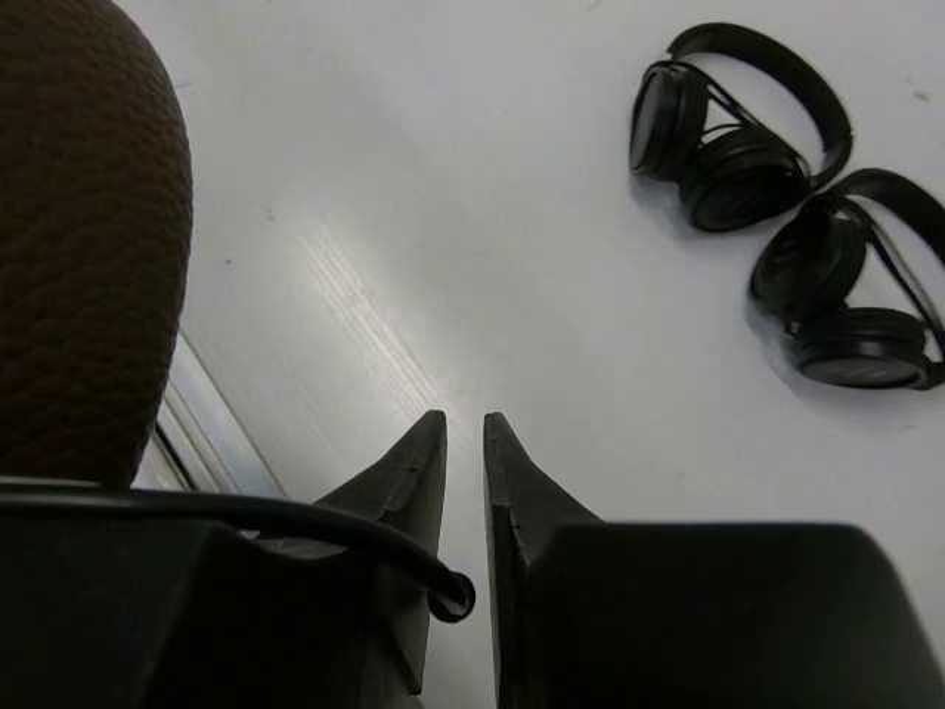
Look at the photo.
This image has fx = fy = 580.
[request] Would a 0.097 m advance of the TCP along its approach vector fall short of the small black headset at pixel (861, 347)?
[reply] Yes
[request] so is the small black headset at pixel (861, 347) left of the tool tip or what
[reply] No
